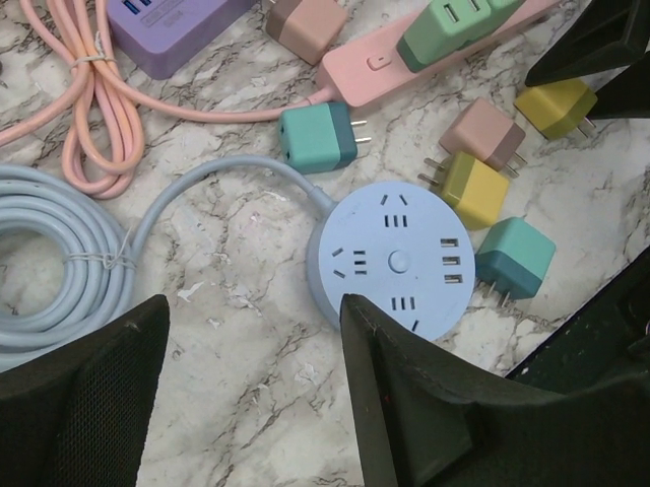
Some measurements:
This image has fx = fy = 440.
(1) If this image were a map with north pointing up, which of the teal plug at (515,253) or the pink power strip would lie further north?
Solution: the pink power strip
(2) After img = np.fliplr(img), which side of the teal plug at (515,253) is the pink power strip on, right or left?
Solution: right
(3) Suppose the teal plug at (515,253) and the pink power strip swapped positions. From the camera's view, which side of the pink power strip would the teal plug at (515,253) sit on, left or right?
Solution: left
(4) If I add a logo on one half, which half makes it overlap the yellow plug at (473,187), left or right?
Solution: right
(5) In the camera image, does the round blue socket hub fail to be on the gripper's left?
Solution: yes
